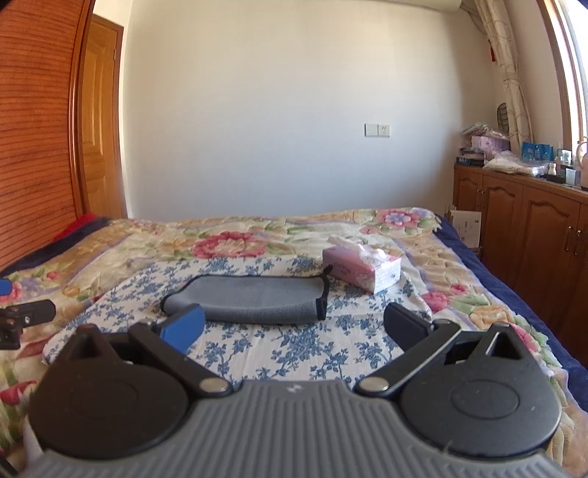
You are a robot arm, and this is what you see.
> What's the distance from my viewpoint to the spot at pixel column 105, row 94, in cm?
146.7
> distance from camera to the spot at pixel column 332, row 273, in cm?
60.0
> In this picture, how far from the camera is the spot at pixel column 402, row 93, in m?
1.544
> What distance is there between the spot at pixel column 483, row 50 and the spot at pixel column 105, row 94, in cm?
290.4
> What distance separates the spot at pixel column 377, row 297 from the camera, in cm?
50.0
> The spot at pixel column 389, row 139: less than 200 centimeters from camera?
yes
